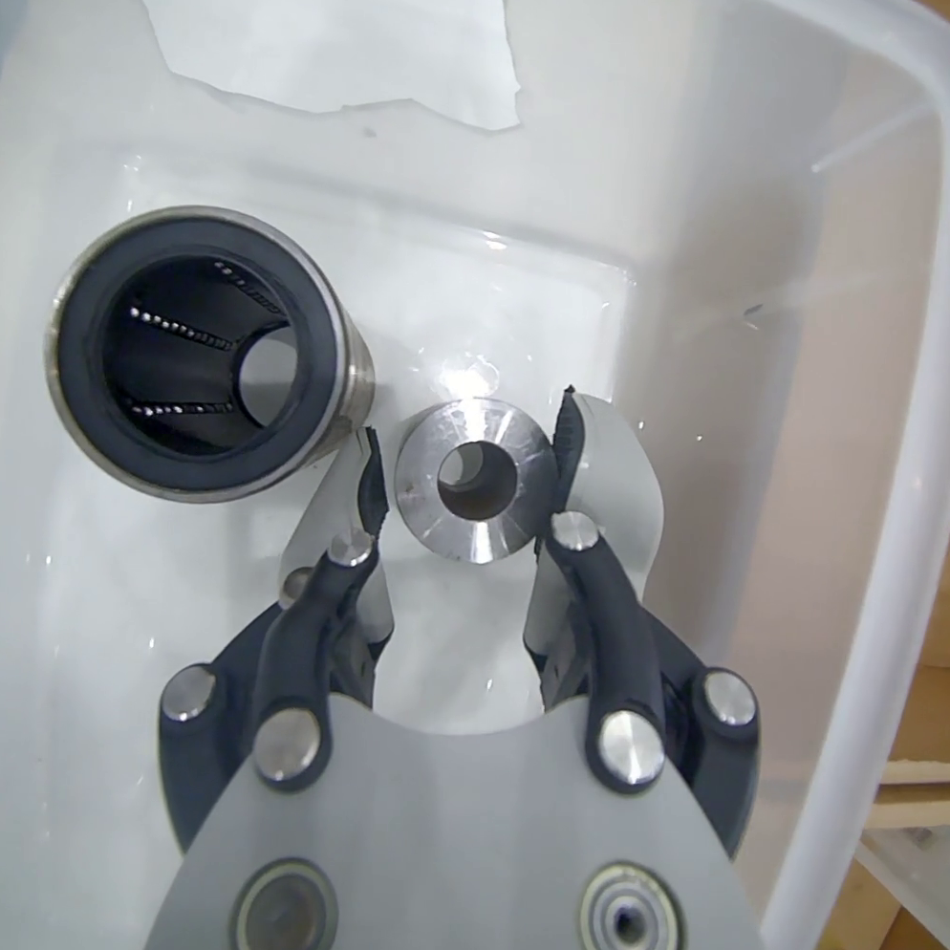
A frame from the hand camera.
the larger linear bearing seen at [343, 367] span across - 0.05 m
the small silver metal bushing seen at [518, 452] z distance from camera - 0.10 m
